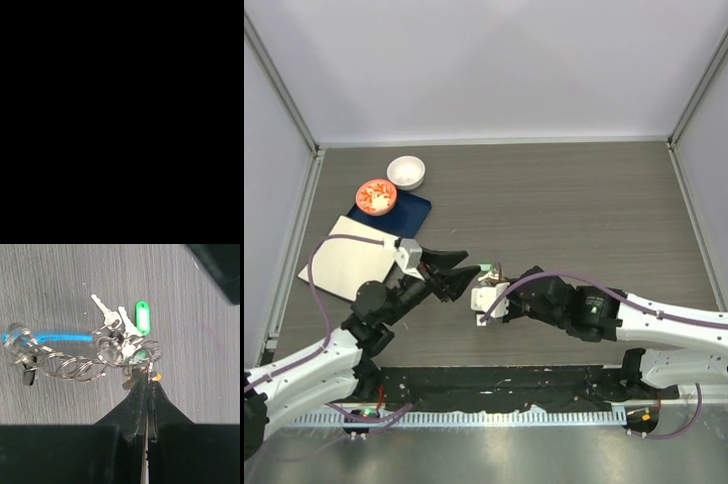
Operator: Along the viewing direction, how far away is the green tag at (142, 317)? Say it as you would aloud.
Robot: three hundred thirty-six millimetres
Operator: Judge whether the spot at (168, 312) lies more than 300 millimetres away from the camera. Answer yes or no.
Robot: yes
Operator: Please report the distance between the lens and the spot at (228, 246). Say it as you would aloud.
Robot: seventy-three millimetres
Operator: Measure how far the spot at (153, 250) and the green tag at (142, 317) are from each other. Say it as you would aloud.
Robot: ninety-nine millimetres
